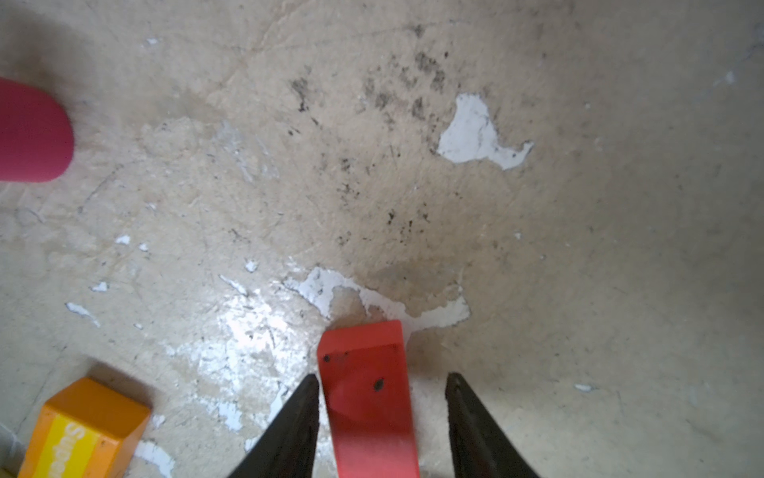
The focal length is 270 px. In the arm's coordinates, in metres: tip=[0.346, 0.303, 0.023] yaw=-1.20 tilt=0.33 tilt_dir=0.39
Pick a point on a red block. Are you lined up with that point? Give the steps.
Red block: at (362, 354)
Where the gripper would land: (378, 391)
Offset right in the image: about -0.006 m
Offset up in the image: about 0.016 m
Image right, in the arm's axes = (cos(yaw), sin(yaw)) = (cos(-1.20), sin(-1.20)) = (0.362, -0.932)
Image up, in the arm's axes = (-sin(yaw), cos(yaw)) = (0.932, 0.362)
Move = offset right * image right + offset up * image up = -0.006 * (0.362, -0.932) + 0.016 * (0.932, 0.362) = (0.013, 0.011) m
Goal = tip + move = (0.346, 0.303) + (0.013, 0.011) = (0.359, 0.314) m
Length of the move = sqrt(0.013^2 + 0.011^2) = 0.017 m
Lined up (within 0.02 m)? 0.017 < 0.02, so yes
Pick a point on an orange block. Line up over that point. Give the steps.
Orange block: at (91, 422)
Where the gripper would land: (378, 391)
Offset right in the image: about -0.100 m
Offset up in the image: about -0.009 m
Image right, in the arm's axes = (cos(yaw), sin(yaw)) = (cos(-1.20), sin(-1.20)) = (0.362, -0.932)
Image up, in the arm's axes = (-sin(yaw), cos(yaw)) = (0.932, 0.362)
Move = offset right * image right + offset up * image up = -0.100 * (0.362, -0.932) + (-0.009) * (0.932, 0.362) = (-0.045, 0.090) m
Goal = tip + move = (0.346, 0.303) + (-0.045, 0.090) = (0.301, 0.393) m
Length of the move = sqrt((-0.045)^2 + 0.090^2) = 0.101 m
Lined up to begin with (within 0.02 m)? 0.101 >= 0.02, so no
